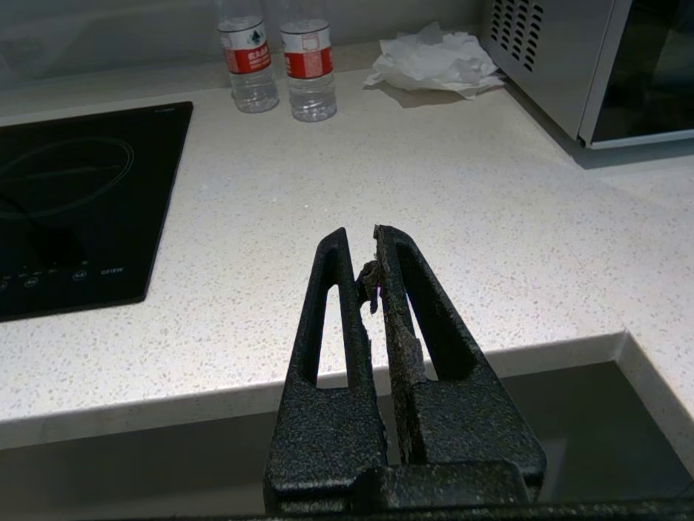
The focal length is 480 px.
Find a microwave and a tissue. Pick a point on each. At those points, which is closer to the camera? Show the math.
Microwave: pixel (646, 63), depth: about 44.7 cm
Tissue: pixel (435, 61), depth: about 70.0 cm
Compare the depths: 44.7 < 70.0
Answer: microwave
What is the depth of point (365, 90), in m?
0.727
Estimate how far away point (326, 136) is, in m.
0.628
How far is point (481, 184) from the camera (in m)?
0.520
